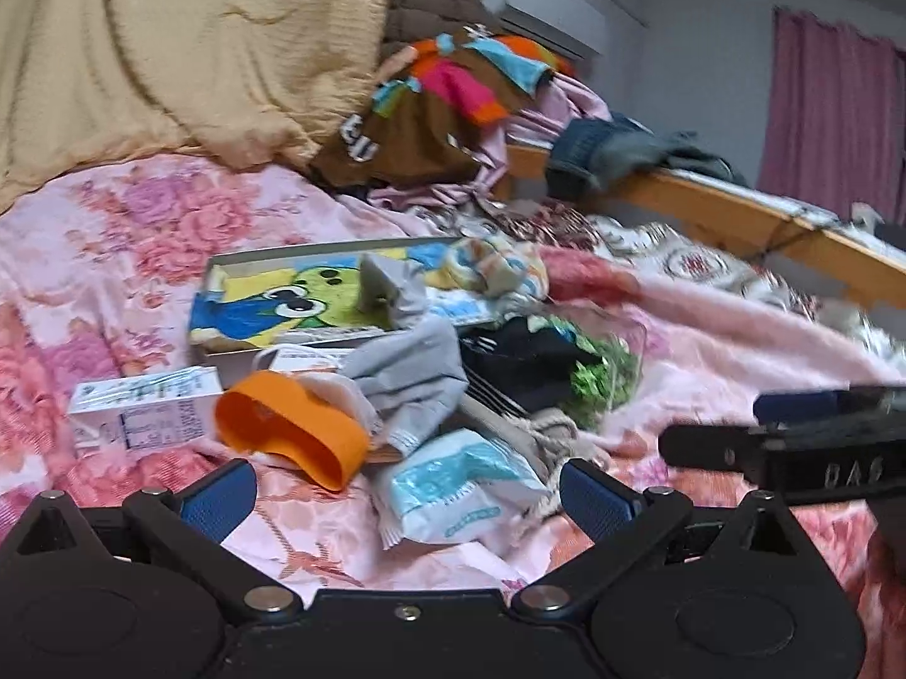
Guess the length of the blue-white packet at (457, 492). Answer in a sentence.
The length of the blue-white packet at (457, 492) is about 3.2 in.
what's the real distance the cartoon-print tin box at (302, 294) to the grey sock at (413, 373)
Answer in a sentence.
The distance of the cartoon-print tin box at (302, 294) from the grey sock at (413, 373) is about 12.2 in.
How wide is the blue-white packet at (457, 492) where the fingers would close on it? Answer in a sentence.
The width across the blue-white packet at (457, 492) works out to 2.2 in.
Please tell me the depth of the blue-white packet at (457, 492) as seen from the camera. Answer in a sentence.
The blue-white packet at (457, 492) lies at roughly 8.8 in from the camera.
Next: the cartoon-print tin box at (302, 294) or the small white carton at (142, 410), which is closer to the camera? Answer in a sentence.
Comparing the cartoon-print tin box at (302, 294) with the small white carton at (142, 410), the nearer to the camera is the small white carton.
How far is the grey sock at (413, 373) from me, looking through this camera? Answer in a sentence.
The depth at the grey sock at (413, 373) is 11.0 in.
